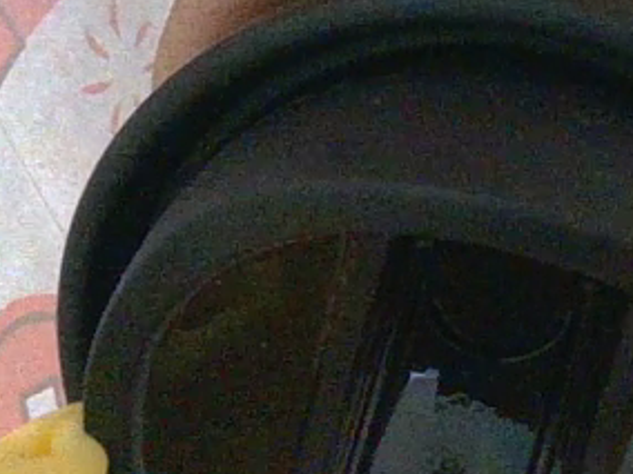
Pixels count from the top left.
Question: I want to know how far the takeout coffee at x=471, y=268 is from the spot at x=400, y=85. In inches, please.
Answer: 0.7in

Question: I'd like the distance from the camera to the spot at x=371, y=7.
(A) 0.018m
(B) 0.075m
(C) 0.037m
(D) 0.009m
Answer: (B) 0.075m

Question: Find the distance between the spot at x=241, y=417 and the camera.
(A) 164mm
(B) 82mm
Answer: (B) 82mm

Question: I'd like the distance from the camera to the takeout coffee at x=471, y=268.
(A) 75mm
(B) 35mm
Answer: (A) 75mm

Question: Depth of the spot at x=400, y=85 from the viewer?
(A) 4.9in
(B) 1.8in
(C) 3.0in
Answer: (C) 3.0in

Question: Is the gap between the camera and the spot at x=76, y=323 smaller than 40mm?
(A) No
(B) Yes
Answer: (A) No

